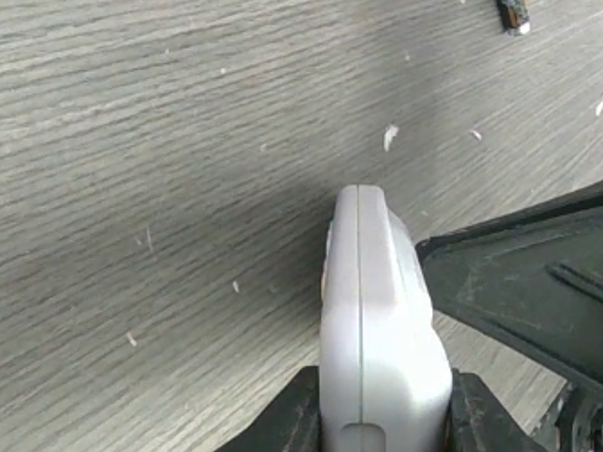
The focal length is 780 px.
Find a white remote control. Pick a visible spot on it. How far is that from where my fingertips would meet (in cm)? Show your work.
Where the fingertips would meet: pixel (380, 384), depth ≈ 14.9 cm
White remote control: pixel (383, 368), depth ≈ 11.2 cm
Forward = object depth - fingertip depth = 11.2 - 14.9 = -3.7 cm
Right of the fingertips ≈ 0.1 cm
Down from the fingertips ≈ -0.7 cm
Straight-line distance = √(forward² + right² + down²) = √((-3.7)² + 0.1² + (-0.7)²) = 3.8 cm
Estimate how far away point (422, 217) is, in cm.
28.2
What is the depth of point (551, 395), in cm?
44.1
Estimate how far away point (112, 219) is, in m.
0.164
